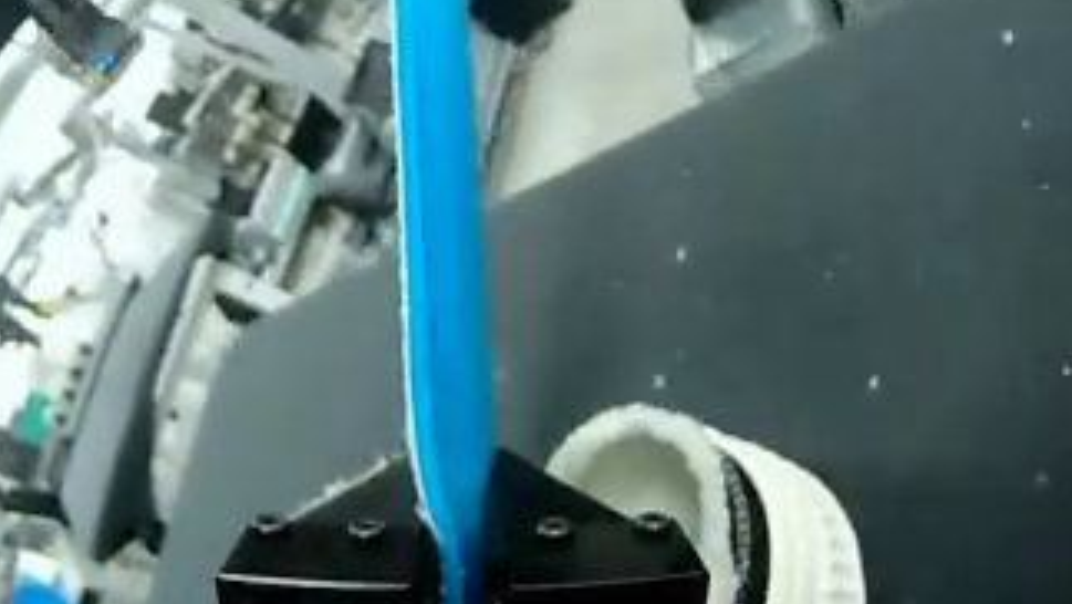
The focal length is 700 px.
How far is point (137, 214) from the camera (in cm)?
389.5
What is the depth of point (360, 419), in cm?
36.1
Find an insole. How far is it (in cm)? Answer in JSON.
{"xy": [439, 190], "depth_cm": 9.2}
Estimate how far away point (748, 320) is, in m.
0.189
